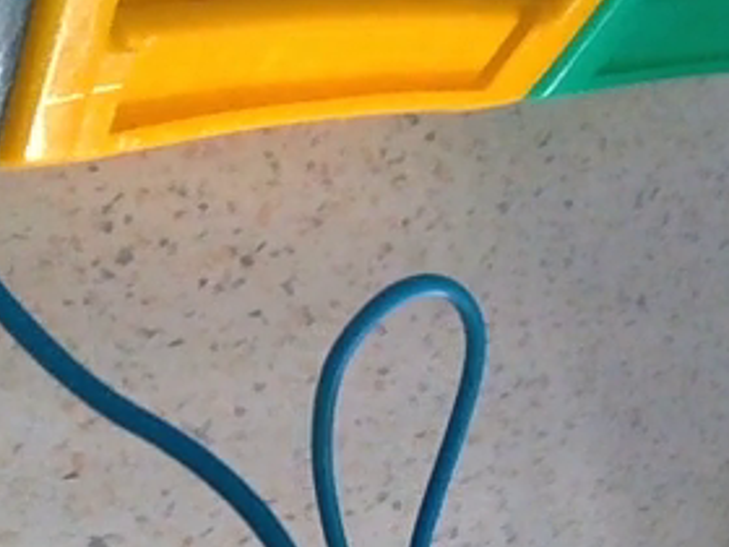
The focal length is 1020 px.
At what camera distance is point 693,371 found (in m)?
0.34

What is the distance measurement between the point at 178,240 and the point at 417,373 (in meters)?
0.08

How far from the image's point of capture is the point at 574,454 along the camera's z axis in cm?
30.1

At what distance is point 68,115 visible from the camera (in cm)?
15.1

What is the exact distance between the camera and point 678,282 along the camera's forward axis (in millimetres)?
332

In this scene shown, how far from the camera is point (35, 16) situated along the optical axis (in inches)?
5.25

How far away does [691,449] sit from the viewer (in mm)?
343

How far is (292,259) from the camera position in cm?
23.0

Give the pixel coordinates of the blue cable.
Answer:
[410, 287]

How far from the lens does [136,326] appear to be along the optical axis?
204mm

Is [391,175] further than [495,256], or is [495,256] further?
[495,256]

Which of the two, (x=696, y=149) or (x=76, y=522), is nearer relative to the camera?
(x=76, y=522)

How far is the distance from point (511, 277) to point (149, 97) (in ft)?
0.46

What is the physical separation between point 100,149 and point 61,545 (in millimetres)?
82

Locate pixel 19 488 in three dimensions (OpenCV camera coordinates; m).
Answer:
(-0.066, 0.041, 0.189)

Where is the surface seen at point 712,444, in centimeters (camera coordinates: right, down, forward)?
(12.2, 6.0, 35.2)

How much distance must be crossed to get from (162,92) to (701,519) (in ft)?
0.88
